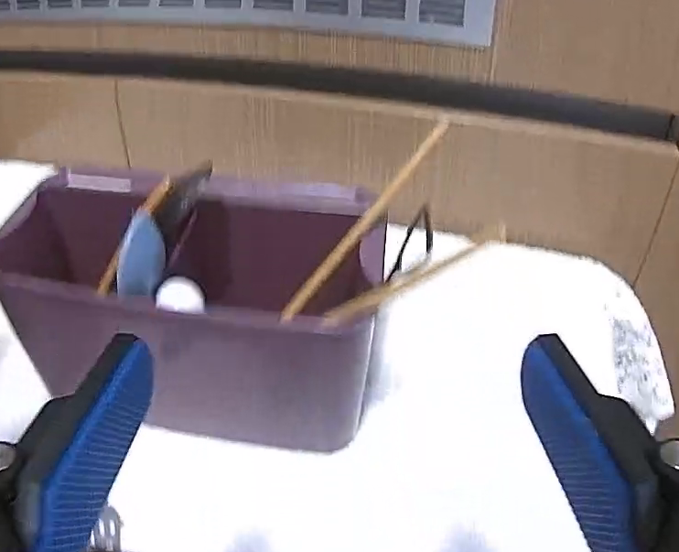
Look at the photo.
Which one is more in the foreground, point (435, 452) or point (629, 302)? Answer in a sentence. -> It looks like point (435, 452) is nearer.
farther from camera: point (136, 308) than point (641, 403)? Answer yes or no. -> No.
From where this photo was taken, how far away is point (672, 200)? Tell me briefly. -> 36.0 cm.
